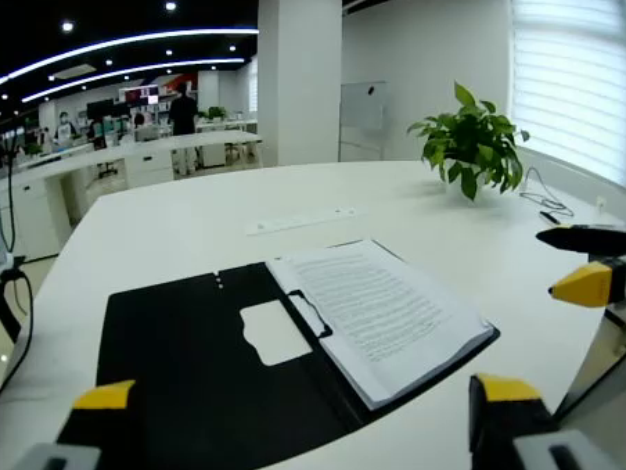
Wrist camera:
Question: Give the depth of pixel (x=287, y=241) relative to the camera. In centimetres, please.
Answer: 62.7 centimetres

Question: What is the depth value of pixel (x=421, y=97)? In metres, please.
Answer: 2.960 metres

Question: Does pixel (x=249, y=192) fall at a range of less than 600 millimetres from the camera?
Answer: Nope

